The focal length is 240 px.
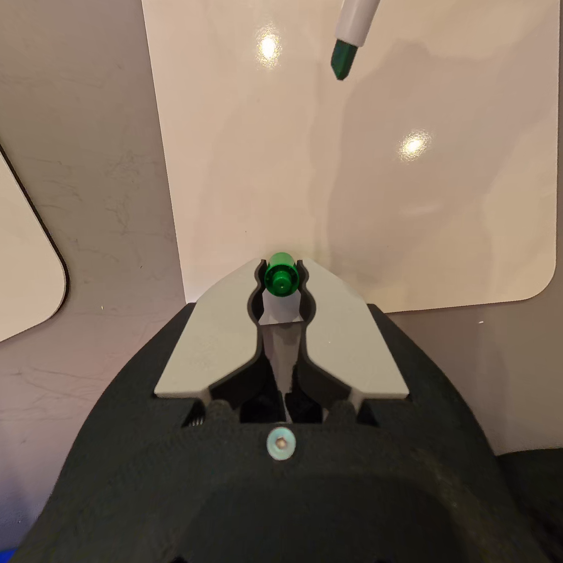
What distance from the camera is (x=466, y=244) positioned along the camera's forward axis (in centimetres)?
14.5

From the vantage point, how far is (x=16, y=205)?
0.14 metres

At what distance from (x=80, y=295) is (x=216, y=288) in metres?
0.11

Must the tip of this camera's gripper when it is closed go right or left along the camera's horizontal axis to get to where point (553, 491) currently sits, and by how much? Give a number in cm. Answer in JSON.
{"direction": "right", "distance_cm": 16.7}

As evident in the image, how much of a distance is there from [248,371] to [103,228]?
0.14 metres

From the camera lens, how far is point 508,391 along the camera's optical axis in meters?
0.15

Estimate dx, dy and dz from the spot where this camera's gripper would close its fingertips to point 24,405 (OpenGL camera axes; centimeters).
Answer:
(-17.3, -9.3, -1.6)

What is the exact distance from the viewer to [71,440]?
0.528 ft

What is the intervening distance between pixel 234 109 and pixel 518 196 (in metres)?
0.18

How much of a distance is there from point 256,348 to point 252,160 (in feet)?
0.38

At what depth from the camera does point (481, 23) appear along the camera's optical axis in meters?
0.13

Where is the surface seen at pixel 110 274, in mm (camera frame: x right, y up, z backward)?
(-108, 5, -150)

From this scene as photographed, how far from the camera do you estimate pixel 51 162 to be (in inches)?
5.61

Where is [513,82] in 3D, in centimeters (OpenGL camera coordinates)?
(13.2, 11.4, -13.5)

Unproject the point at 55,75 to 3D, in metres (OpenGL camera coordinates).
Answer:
(-0.132, 0.120, -0.137)

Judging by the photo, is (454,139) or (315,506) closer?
(315,506)

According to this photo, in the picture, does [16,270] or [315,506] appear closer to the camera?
[315,506]

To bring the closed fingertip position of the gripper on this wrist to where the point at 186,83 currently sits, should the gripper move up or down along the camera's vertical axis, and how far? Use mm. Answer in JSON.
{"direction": "up", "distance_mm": 105}

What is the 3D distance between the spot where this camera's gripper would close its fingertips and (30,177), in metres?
0.16

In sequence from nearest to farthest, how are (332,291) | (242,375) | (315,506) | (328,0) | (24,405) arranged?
(315,506)
(242,375)
(332,291)
(328,0)
(24,405)

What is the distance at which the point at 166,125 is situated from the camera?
5.50 inches

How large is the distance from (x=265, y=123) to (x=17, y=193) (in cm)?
15.5

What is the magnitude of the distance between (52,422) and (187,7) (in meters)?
0.27

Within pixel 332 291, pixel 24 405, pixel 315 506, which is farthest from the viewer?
pixel 24 405

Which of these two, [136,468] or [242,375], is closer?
[136,468]

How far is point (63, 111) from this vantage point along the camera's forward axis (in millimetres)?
140

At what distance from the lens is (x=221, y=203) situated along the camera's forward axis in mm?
144
